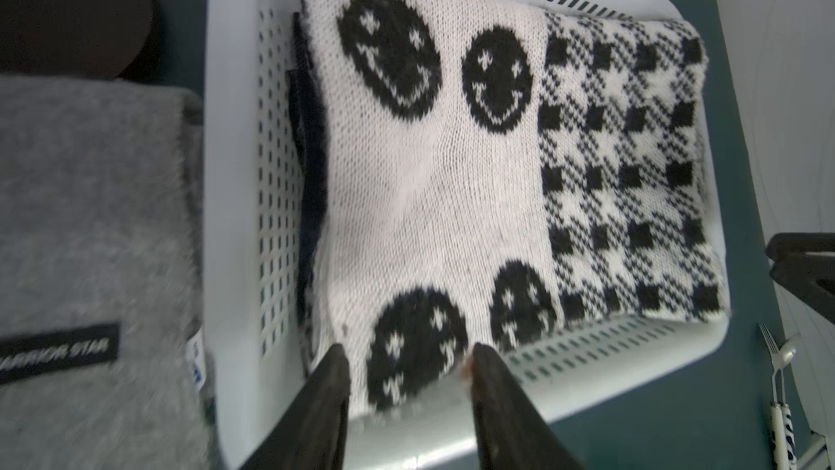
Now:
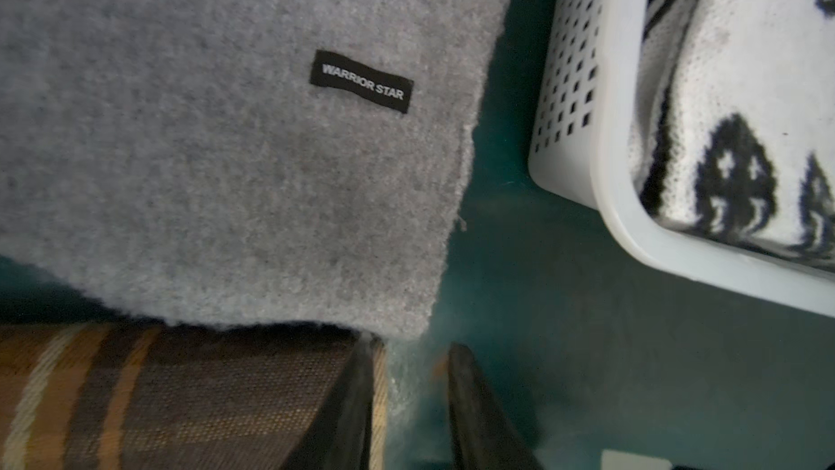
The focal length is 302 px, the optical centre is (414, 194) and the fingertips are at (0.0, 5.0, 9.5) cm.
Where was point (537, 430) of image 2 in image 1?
out of view
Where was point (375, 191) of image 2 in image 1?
[94, 457]
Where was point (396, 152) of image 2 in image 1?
[110, 408]
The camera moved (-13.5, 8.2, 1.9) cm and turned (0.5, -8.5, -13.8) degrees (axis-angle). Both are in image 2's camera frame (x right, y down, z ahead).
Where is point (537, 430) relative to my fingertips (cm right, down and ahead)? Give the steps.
Same point in image 1: out of view, so can't triangulate
Depth: about 20.5 cm
Right of the camera: about 8.4 cm
Down from the camera: about 15.1 cm
From the fingertips = (right, down, depth) - fingertips = (8.4, 15.1, 20.5) - (0.0, 5.0, 9.5) = (8.4, 10.1, 11.0) cm
If I closed now, would that point be between the fingertips? no
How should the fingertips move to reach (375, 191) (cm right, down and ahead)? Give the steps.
Same point in image 1: (94, 457)
Lens distortion: small
Corrected for the turn = (94, 457) rotated by (-0.5, 8.5, 13.8) degrees = (131, 357)
Parallax in x = 131 - 375 = -244 px
Pixels from centre = 131 - 414 = -283 px
Depth = (focal length * move right - pixels from centre * move ahead) / parallax = (302 * (-13.5) - (-283) * 1.9) / (-244) = (-4077 - (-537.7)) / (-244) = -3539.3 / (-244) = 14.5 cm
Right of the camera = (x - centre x) * depth / focal length = (375 - 414) * 14.5 / 302 = -1.9 cm
Down from the camera = (y - centre y) * depth / focal length = (191 - 194) * 14.5 / 302 = -0.1 cm
From the fingertips = (right, down, depth) - fingertips = (-1.9, -0.1, 14.5) - (0.0, 5.0, 9.5) = (-1.9, -5.1, 5.0) cm
If I closed now, would that point be between the fingertips? no
